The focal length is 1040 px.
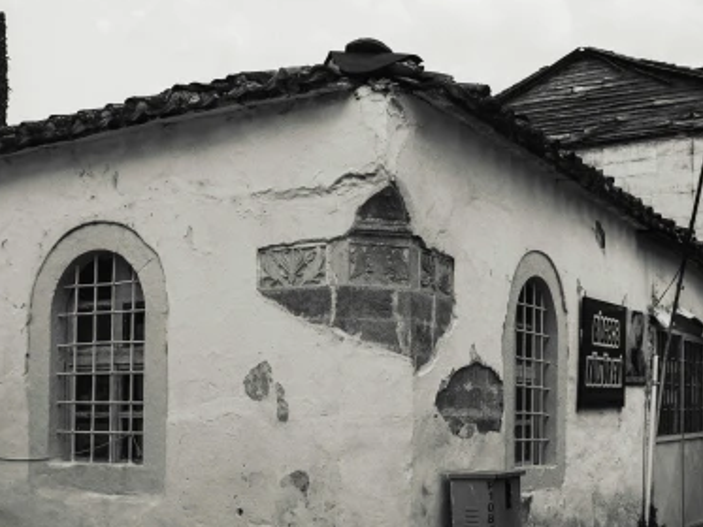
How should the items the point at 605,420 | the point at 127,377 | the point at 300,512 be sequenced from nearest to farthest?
the point at 300,512 < the point at 127,377 < the point at 605,420

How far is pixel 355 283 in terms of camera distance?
249 inches

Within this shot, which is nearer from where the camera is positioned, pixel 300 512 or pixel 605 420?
pixel 300 512

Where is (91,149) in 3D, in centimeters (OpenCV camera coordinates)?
(-186, -81, 749)

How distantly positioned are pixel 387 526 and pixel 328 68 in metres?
2.75

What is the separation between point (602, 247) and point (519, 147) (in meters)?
2.47

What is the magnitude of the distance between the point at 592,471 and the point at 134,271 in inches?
183

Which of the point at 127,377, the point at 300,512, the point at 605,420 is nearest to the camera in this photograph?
the point at 300,512

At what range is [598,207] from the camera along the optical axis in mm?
9638

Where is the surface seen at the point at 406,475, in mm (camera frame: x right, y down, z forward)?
(328, 1272, 6183)

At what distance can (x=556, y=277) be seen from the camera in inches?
343

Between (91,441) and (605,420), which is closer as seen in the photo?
(91,441)

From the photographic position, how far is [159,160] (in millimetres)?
7158

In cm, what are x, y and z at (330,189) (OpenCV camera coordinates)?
(-13, -46, 641)

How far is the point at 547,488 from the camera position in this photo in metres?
8.43

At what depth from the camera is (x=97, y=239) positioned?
7.41 meters

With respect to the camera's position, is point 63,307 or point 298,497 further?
point 63,307

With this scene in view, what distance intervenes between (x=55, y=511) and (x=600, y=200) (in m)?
5.41

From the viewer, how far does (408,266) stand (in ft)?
21.0

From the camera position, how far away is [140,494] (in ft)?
23.0

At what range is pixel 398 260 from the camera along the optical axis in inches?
252

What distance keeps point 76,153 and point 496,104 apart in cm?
304

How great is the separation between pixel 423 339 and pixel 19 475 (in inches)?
131
